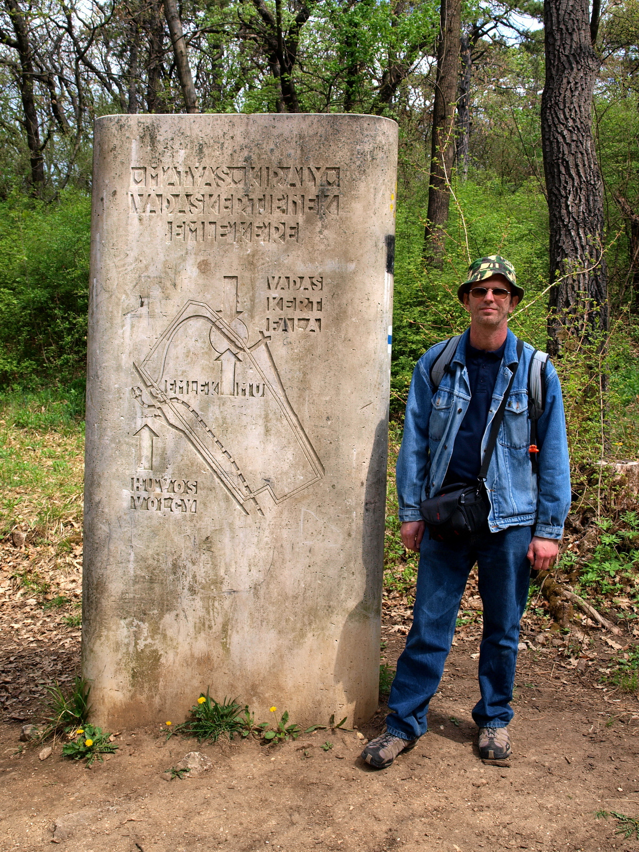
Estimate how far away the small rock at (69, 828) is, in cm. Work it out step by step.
Endpoints: (52, 836), (94, 813)
True span ≈ 18.3 cm
Span in pixels = sqrt((94 - 52)^2 + (836 - 813)^2) = 48 px
Focal length ≈ 690 px
Distance from the camera = focal length * true span / span in pixels = 690 * 18.3 / 48 = 263.1 cm
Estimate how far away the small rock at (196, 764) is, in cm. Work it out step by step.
Endpoints: (175, 767), (211, 767)
True span ≈ 15.7 cm
Span in pixels = 211 - 175 = 36 px
Distance from the camera = focal length * true span / span in pixels = 690 * 15.7 / 36 = 300.9 cm
